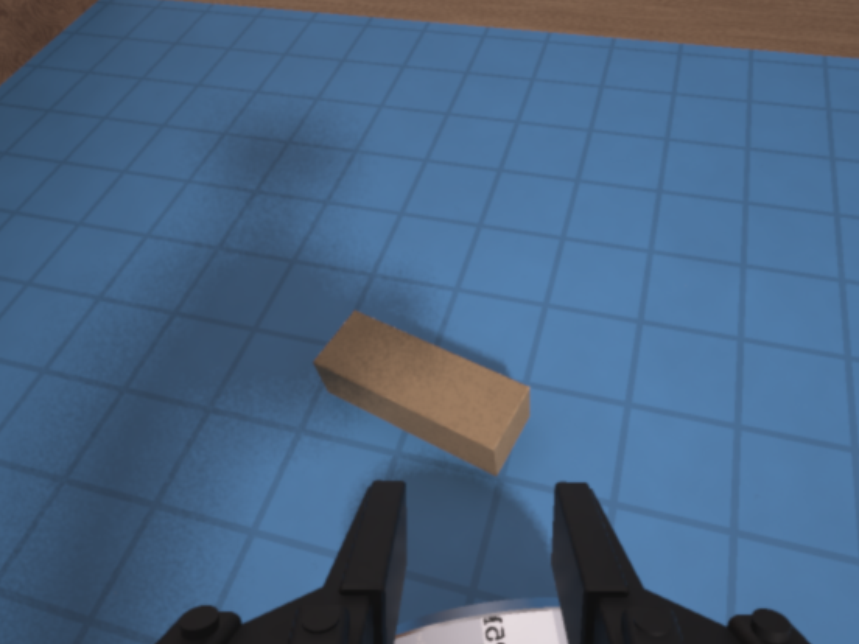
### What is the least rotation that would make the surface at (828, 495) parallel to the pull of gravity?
90°

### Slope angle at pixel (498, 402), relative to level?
0°

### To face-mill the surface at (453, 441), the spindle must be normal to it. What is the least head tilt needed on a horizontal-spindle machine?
0°

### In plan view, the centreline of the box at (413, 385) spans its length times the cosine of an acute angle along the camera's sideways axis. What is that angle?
31°

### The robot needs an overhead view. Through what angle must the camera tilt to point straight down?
36°

